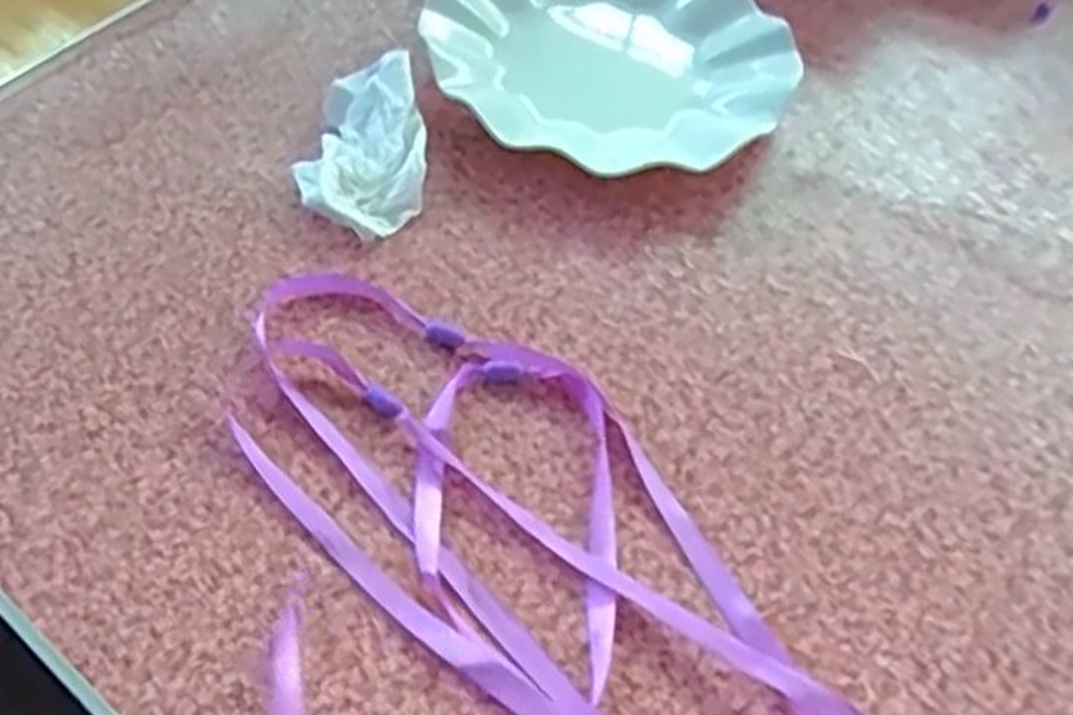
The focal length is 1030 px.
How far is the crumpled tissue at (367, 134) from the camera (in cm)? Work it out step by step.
Endpoints: (386, 52), (385, 238)
True size ≈ 8.9 cm
Apparent size = √((386 - 385)² + (238 - 52)²) = 186 px
Depth = focal length × true size / apparent size = 1030 × 8.9 / 186 = 49.3 cm
